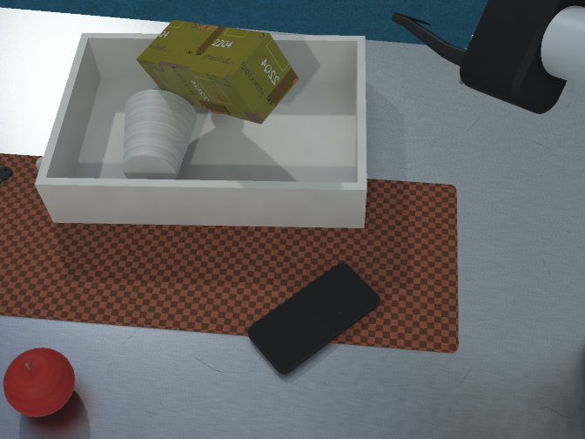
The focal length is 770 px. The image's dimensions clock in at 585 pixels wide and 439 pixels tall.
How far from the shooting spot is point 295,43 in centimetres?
101.9

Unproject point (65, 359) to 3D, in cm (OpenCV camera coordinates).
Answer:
(-23.2, 14.3, 79.2)

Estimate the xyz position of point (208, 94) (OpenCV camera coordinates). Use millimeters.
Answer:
(-97, -145, 892)

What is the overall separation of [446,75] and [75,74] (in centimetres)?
50.2

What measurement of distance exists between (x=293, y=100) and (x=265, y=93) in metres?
0.199

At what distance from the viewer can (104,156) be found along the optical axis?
100.3 cm

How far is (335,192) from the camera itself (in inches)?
34.29

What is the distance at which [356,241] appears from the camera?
2.998 feet

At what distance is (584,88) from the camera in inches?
41.36

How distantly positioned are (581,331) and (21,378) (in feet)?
1.937

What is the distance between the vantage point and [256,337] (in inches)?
32.89

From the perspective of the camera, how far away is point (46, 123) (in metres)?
1.046

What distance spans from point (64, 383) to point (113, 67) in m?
0.480

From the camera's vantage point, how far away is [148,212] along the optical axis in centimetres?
91.9

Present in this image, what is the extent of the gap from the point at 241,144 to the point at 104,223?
20.4 cm

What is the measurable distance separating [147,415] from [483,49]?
1.659 ft

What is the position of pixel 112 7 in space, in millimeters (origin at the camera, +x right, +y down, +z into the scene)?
(-606, -715, 2600)

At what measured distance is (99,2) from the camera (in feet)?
8.589
